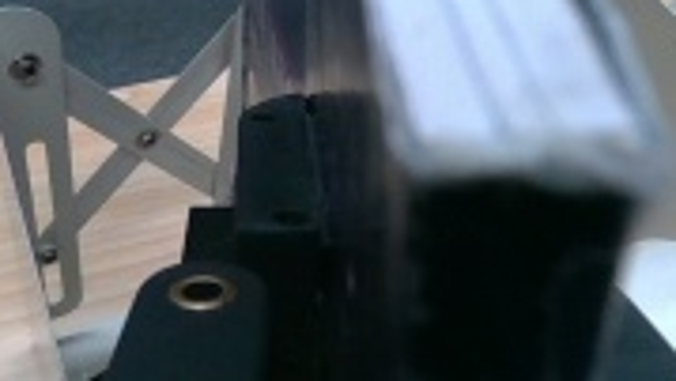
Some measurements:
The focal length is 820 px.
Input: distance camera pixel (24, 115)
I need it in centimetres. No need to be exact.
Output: 24cm
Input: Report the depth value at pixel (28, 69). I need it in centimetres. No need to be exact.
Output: 23cm
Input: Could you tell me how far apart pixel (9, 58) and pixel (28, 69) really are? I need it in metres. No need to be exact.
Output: 0.01m
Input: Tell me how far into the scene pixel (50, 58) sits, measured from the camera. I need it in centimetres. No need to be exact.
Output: 23cm
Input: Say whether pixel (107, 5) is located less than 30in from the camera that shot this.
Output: no
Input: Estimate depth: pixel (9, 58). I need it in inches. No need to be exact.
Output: 9in
